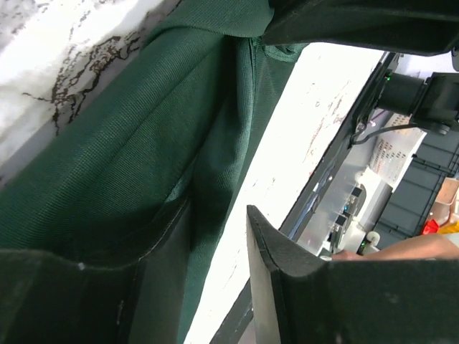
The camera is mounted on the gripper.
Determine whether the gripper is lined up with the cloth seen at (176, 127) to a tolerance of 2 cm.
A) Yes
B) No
B
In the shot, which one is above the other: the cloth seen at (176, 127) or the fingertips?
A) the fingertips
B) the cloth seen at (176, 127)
B
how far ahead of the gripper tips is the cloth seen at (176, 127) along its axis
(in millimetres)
11 mm
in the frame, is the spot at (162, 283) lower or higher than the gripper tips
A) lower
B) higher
A
